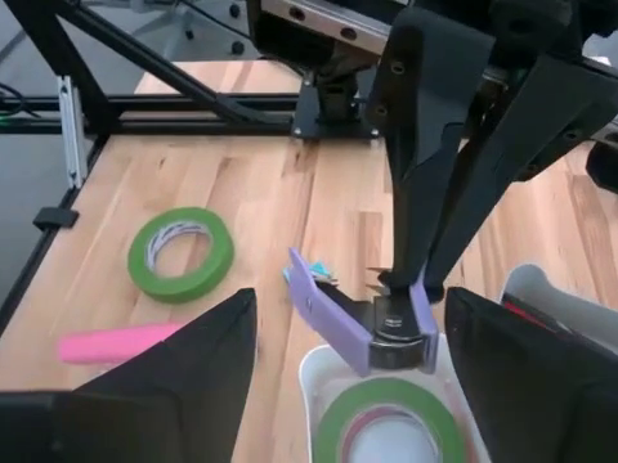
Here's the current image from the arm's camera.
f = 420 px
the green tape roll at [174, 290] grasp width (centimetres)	12
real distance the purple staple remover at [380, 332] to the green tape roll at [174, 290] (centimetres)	40
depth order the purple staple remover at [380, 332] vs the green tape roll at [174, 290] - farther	green tape roll
